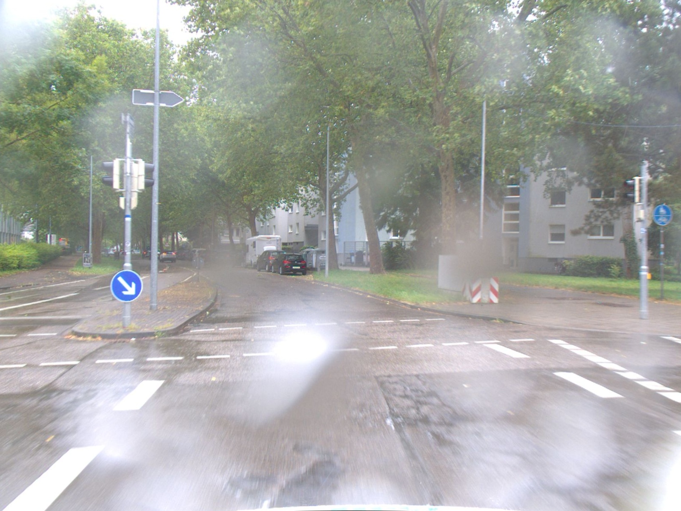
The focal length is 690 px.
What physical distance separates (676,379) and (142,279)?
31.7 ft

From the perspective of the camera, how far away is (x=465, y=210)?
47.0m

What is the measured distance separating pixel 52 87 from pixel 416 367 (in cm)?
2118

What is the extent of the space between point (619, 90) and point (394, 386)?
16246 mm

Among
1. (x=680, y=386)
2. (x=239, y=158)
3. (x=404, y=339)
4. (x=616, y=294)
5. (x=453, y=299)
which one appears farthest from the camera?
(x=239, y=158)

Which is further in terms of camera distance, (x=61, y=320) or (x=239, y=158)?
(x=239, y=158)

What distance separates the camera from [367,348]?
11046mm

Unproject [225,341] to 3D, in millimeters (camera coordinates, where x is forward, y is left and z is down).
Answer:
(12122, 2018, 1437)

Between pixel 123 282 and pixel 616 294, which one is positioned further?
pixel 616 294

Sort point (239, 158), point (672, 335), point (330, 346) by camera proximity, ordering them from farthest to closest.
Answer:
point (239, 158) > point (672, 335) > point (330, 346)

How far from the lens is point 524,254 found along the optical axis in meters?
54.8

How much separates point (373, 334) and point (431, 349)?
238 cm

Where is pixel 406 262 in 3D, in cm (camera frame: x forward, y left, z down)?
(4856, -465, 51)

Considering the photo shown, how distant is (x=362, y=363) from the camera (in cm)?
957

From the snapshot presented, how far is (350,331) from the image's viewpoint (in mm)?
13875

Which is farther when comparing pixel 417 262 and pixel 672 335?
pixel 417 262

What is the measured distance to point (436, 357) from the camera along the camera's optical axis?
10.3 m

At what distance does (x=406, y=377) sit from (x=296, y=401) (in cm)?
180

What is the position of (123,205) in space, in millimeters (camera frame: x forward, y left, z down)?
(55176, 17348, -3831)

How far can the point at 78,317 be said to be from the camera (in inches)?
523

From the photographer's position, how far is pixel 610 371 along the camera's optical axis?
8951 millimetres

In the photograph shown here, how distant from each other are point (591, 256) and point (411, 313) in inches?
1439

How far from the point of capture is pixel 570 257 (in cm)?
5379
